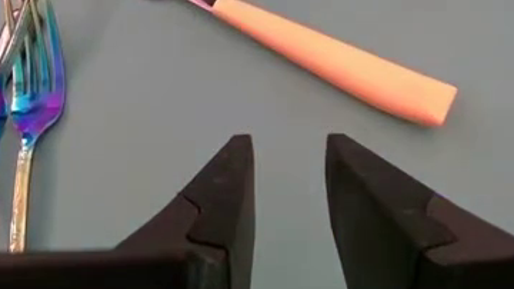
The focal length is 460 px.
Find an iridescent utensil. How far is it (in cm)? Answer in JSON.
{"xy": [39, 80], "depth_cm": 21.2}
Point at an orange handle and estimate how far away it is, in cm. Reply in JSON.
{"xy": [410, 95], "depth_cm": 18.5}
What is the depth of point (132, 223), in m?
0.188
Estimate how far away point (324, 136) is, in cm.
19.5
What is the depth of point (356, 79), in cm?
19.2
